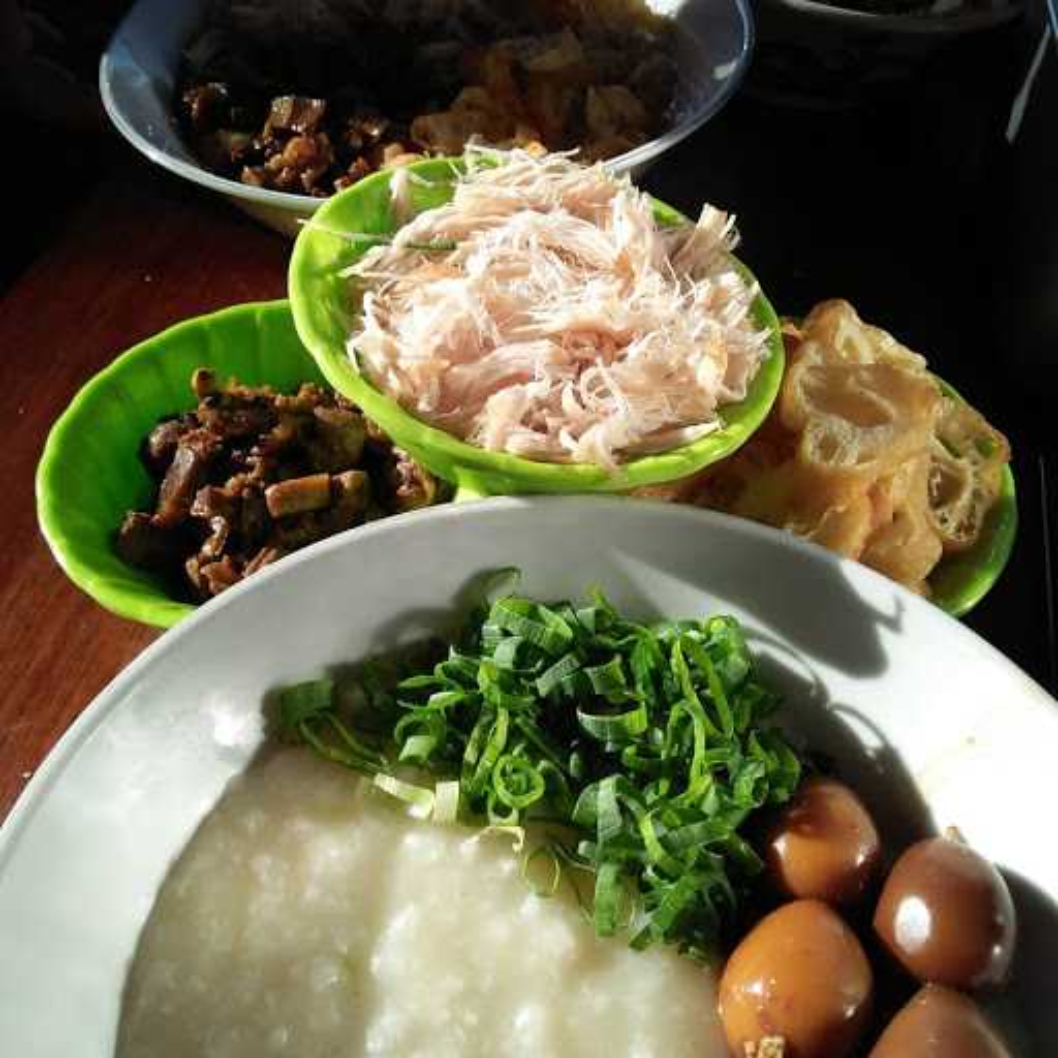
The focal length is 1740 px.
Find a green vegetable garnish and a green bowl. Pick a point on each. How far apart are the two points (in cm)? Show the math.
Green vegetable garnish: pixel (583, 751), depth ≈ 35.5 cm
Green bowl: pixel (437, 445), depth ≈ 34.8 cm
Difference in the image plane ≈ 6.9 cm
Depth difference = 35.5 - 34.8 = 0.7 cm
Straight-line distance = √(difference in the image plane² + depth difference²) = √(6.9² + 0.7²) = 6.9 cm
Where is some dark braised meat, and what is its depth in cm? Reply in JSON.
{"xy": [261, 484], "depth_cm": 38.5}
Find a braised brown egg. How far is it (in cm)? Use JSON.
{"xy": [947, 916], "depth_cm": 32.7}
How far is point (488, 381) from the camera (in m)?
0.358
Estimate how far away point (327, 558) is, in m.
0.348
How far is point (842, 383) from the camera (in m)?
0.391
